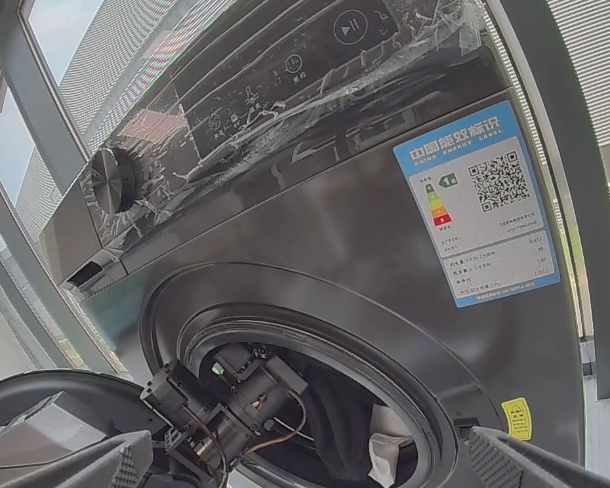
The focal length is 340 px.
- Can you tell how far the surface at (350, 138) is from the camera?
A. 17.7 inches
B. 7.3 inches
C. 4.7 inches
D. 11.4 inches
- B.
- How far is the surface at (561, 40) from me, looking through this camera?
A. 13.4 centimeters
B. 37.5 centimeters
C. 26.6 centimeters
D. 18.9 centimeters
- B.
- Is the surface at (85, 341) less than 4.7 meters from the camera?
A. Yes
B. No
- A.
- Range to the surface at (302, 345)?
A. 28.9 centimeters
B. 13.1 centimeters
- A.
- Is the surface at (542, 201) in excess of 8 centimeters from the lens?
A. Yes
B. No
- A.
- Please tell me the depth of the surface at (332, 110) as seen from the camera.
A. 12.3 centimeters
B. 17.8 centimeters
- B.
